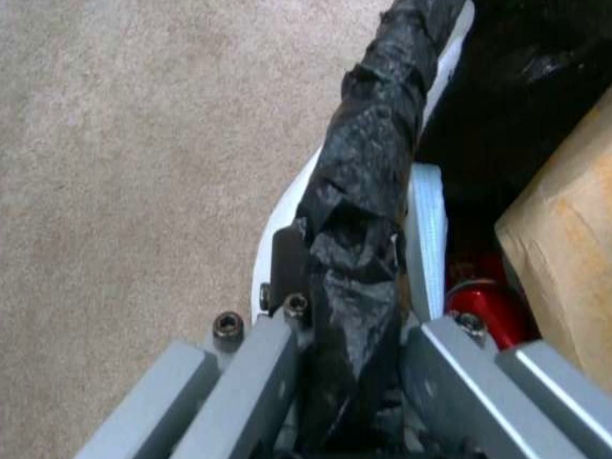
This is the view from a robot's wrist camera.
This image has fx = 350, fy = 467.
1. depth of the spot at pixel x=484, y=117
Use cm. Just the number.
18.3
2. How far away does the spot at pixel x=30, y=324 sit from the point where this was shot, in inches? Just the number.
12.6
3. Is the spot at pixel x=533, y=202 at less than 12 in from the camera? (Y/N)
Y
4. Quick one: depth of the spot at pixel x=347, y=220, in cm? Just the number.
10.3
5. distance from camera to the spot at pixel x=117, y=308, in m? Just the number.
0.344
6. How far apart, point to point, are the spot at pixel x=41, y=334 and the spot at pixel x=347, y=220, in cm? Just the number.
34.9
